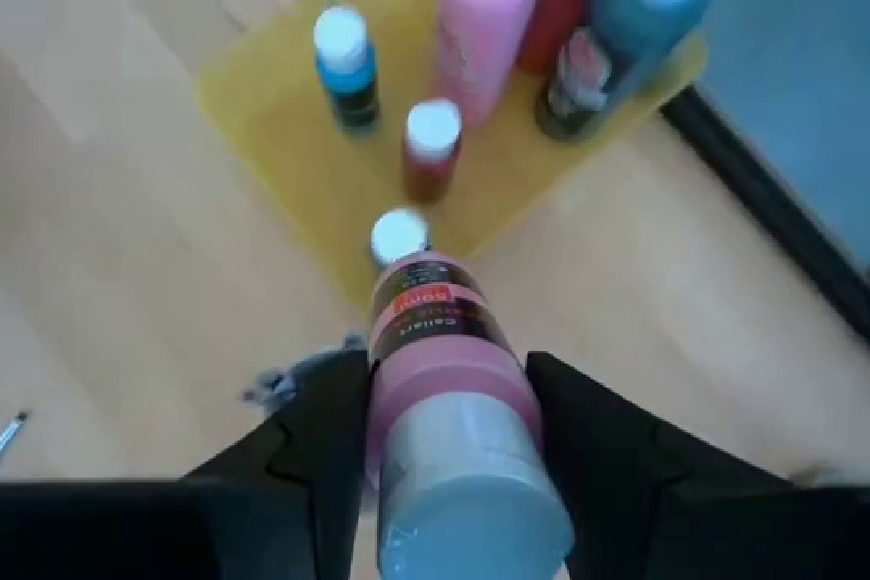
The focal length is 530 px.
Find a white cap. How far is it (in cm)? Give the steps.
Position in the image: (339, 29)
Edge pixels: (313, 40), (366, 40)
Size in pixels = 366 − 313 = 53 px
Real size ≈ 2.7 cm
Depth = focal length × real size / size in pixels = 530 × 2.7 / 53 = 27.0 cm
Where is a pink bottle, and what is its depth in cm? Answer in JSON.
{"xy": [482, 24], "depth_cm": 24.1}
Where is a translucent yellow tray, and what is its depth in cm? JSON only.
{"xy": [326, 169], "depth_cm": 36.3}
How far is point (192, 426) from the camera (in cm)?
34.7
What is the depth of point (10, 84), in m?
0.370
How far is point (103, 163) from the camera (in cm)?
36.5
